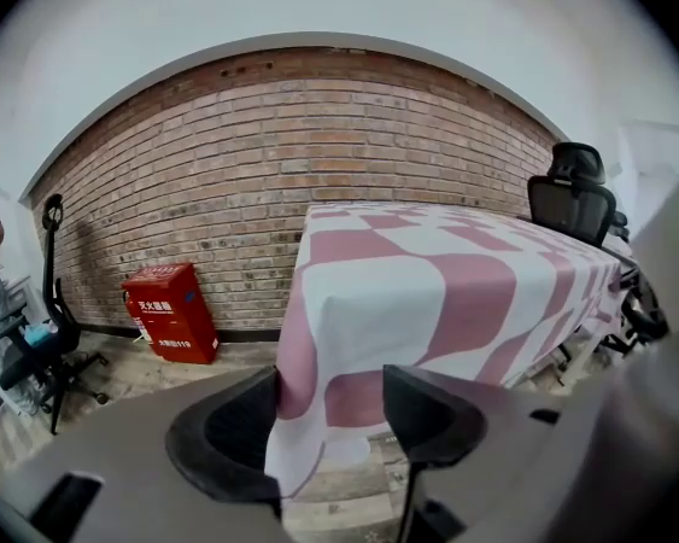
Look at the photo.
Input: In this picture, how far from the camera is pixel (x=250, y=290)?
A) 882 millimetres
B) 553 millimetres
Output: A)
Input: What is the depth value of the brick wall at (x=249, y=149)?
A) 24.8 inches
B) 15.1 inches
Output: A)
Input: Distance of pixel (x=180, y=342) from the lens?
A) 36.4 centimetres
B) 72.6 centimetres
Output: B)
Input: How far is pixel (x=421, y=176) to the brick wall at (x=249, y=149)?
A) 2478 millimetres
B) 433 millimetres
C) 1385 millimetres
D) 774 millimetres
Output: D)
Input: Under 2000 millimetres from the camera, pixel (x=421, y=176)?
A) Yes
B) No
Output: A)
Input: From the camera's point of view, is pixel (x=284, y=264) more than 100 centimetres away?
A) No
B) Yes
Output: A)
